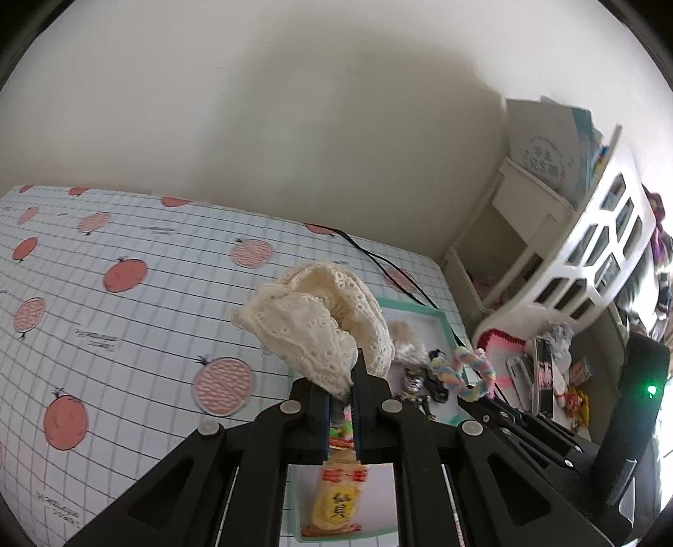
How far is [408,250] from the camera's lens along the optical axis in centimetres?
64.4

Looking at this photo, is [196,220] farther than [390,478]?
Yes

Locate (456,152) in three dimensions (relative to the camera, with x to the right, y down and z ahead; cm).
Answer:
(25.4, -26.3, 47.6)

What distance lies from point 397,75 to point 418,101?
67 mm

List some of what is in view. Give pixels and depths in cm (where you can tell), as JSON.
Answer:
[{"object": "cream lace scrunchie", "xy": [313, 322]}, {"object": "teal-rimmed white tray", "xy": [415, 307], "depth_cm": 38.1}, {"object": "white shelf", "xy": [593, 251]}, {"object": "pomegranate-print cloth", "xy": [123, 294], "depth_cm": 25.5}, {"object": "yellow snack packet", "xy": [338, 504], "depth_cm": 14.9}]

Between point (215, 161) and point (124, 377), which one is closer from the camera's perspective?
point (124, 377)

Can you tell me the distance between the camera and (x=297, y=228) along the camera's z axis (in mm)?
473

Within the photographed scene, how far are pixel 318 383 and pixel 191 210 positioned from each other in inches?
17.50

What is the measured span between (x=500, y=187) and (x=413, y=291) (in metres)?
0.326

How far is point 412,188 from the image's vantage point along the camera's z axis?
53.7 cm

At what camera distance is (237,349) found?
0.878 feet

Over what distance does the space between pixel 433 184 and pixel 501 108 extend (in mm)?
251

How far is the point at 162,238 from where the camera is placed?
0.346m

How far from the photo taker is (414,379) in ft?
0.906

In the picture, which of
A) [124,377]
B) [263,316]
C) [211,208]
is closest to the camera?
[263,316]

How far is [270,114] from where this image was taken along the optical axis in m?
0.425

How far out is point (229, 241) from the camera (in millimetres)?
392

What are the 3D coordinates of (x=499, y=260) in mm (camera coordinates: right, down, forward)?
(454, -44, 630)
